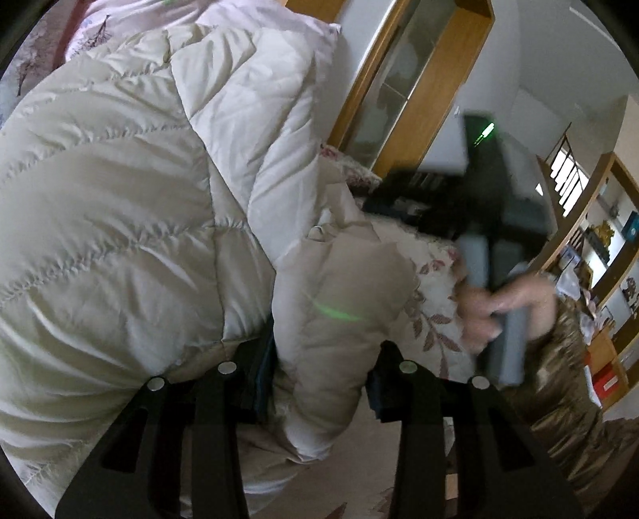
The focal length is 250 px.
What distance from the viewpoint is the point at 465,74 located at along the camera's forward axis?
43.63 inches

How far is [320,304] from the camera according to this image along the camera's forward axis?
9.6 centimetres

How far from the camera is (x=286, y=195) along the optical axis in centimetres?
11.7

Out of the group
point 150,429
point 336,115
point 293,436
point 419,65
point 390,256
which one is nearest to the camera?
point 150,429

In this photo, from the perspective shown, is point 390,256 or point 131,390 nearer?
point 131,390

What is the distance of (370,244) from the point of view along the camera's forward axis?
108mm

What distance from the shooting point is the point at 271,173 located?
11.7cm

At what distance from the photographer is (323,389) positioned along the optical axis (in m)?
0.080

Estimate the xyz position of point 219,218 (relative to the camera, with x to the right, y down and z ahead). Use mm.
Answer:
(-52, -22, 121)

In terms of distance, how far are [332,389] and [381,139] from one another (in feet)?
6.004

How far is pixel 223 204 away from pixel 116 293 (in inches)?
2.86

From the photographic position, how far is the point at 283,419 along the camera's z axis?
8.1cm

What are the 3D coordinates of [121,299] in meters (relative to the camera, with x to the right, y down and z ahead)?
(-0.078, 0.015, 0.074)

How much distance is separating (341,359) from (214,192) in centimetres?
10.8

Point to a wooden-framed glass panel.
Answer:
[403,92]

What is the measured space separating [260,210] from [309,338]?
2.62 inches

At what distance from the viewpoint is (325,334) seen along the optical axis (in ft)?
0.296

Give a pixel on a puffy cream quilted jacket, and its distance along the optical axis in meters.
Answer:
[140, 200], 0.102 meters

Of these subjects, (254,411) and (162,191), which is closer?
(254,411)
